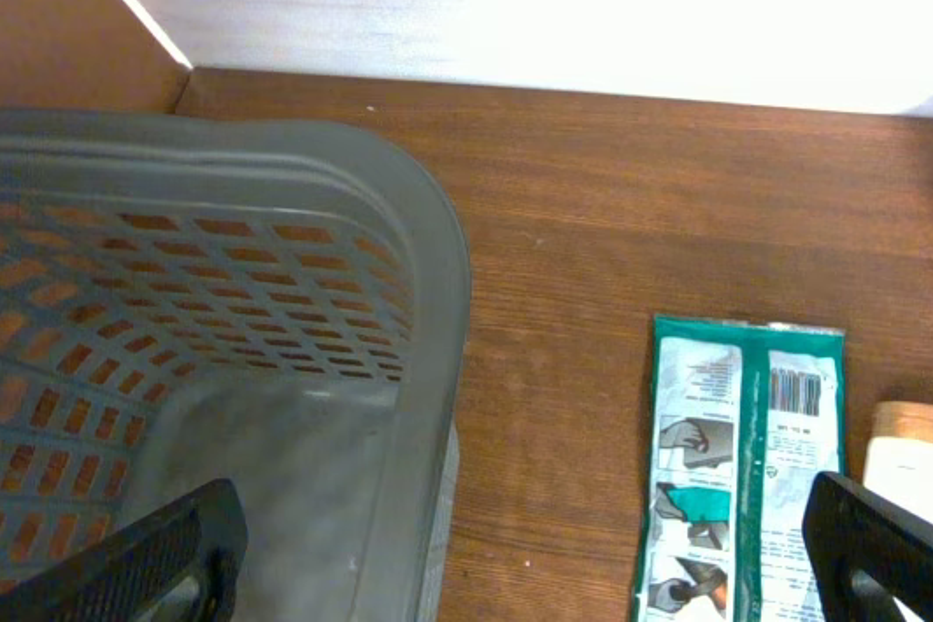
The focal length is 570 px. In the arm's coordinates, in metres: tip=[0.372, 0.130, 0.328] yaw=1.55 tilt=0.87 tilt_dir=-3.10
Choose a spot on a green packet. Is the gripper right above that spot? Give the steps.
Green packet: at (746, 379)
Where the gripper would land: (557, 544)
Offset right in the picture ≈ 0.142 m
Offset up in the picture ≈ 0.114 m
Picture right, in the arm's axes = (cos(yaw), sin(yaw)) = (cos(1.55), sin(1.55)) = (0.021, 1.000)
Picture up, in the arm's axes = (-sin(yaw), cos(yaw)) = (-1.000, 0.021)
Move = offset right × picture right + offset up × picture up = 0.142 × (0.021, 1.000) + 0.114 × (-1.000, 0.021) = (-0.111, 0.144) m
Goal = tip + move = (0.372, 0.130) + (-0.111, 0.144) = (0.261, 0.274) m
Distance to move = √((-0.111)² + 0.144²) = 0.182 m
Lined up (within 0.02 m)? 0.182 ≥ 0.02, so no
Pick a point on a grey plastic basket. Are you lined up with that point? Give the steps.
Grey plastic basket: at (216, 263)
Where the gripper would land: (557, 544)
Offset right in the picture ≈ -0.156 m
Offset up in the picture ≈ 0.117 m
Picture right, in the arm's axes = (cos(yaw), sin(yaw)) = (cos(1.55), sin(1.55)) = (0.021, 1.000)
Picture up, in the arm's axes = (-sin(yaw), cos(yaw)) = (-1.000, 0.021)
Move = offset right × picture right + offset up × picture up = -0.156 × (0.021, 1.000) + 0.117 × (-1.000, 0.021) = (-0.120, -0.154) m
Goal = tip + move = (0.372, 0.130) + (-0.120, -0.154) = (0.252, -0.024) m
Distance to move = √((-0.120)² + (-0.154)²) = 0.195 m
Lined up (within 0.02 m)? 0.195 ≥ 0.02, so no
